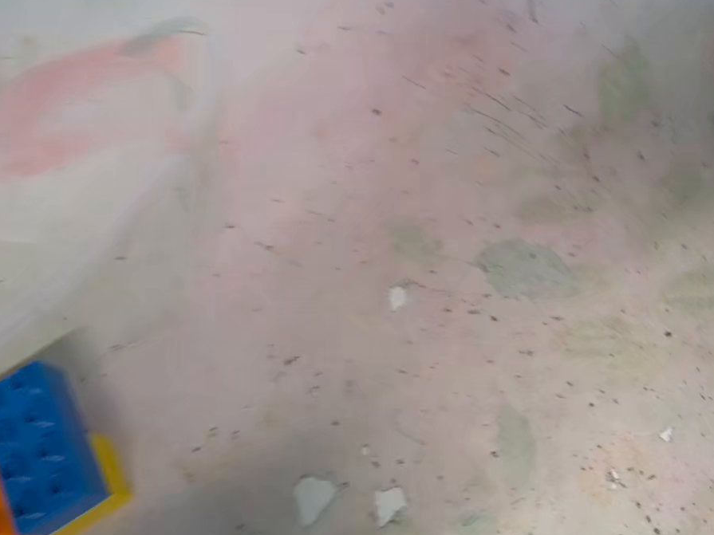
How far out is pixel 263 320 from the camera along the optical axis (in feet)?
0.902

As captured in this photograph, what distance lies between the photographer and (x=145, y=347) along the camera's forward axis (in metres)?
0.277

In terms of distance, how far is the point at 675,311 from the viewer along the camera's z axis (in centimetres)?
25.1

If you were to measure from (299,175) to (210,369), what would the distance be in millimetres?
110

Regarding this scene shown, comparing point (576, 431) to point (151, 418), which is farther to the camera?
point (151, 418)

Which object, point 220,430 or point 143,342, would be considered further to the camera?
point 143,342

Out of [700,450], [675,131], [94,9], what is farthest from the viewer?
[94,9]

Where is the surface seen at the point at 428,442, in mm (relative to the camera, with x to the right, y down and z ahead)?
(33, 77, 240)

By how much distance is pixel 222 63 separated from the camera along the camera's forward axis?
0.345 m

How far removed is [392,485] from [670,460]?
0.408ft

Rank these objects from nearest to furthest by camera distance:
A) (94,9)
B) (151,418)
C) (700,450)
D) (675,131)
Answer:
1. (700,450)
2. (151,418)
3. (675,131)
4. (94,9)

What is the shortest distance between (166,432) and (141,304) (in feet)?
0.218

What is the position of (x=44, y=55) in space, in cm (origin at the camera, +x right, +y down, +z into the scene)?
(-19.7, -12.2, 36.6)

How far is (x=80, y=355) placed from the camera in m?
0.280

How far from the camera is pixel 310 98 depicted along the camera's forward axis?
326 mm

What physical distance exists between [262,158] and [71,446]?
0.169m

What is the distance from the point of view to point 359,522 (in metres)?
0.230

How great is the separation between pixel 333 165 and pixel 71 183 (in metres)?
0.152

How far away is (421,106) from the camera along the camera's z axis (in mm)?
315

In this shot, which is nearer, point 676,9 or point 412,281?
point 412,281

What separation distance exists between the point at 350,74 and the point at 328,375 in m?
0.169

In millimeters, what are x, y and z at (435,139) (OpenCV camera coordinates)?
(44, -63, 305)

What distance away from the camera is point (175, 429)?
0.848 feet
